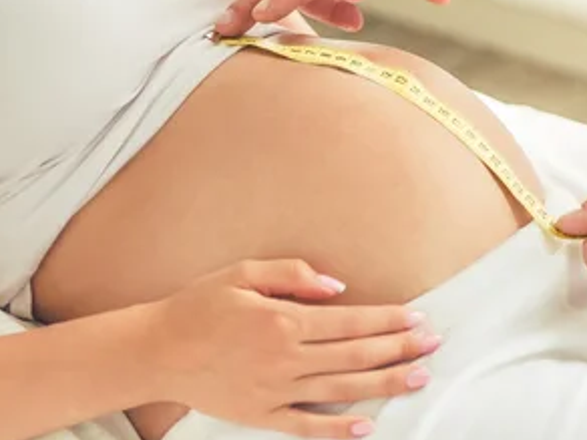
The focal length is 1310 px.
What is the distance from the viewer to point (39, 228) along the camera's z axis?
115cm

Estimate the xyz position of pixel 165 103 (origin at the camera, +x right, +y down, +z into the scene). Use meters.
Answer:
(-0.11, -0.10, 1.17)

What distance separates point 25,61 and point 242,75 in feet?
0.64

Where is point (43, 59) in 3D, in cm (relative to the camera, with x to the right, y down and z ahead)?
(-22, -14, 115)

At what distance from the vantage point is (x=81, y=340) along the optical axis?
101 cm

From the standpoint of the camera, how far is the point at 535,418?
3.22 feet

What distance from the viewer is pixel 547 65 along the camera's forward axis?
2364mm

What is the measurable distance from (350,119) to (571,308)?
9.6 inches

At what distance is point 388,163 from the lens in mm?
1098

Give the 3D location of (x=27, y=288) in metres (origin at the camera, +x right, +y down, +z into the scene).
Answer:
(-0.24, 0.06, 1.18)

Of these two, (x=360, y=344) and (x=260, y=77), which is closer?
(x=360, y=344)

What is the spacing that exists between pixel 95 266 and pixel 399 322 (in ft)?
0.91

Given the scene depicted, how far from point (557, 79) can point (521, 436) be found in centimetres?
147

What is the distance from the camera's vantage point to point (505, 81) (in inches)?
92.5

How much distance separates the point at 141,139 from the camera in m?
1.16

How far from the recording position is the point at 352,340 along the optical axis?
3.30 ft

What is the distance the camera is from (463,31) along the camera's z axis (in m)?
2.43

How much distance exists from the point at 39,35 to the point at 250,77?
0.63 feet

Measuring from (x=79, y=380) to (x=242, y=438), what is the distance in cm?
13
